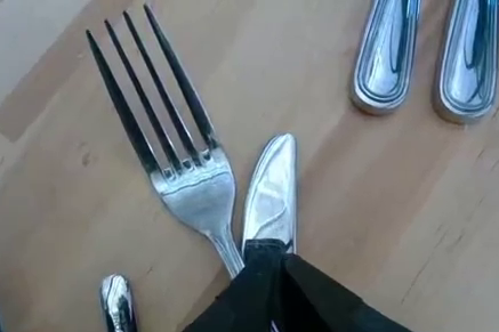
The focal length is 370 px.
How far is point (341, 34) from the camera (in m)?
0.146
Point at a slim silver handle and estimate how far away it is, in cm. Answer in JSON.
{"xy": [465, 92], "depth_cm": 13.8}
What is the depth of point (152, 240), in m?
0.134
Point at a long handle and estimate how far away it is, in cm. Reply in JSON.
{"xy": [222, 239], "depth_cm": 13.0}
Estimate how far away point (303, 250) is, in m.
0.132
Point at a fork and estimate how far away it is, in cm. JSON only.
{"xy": [194, 184], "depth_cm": 13.3}
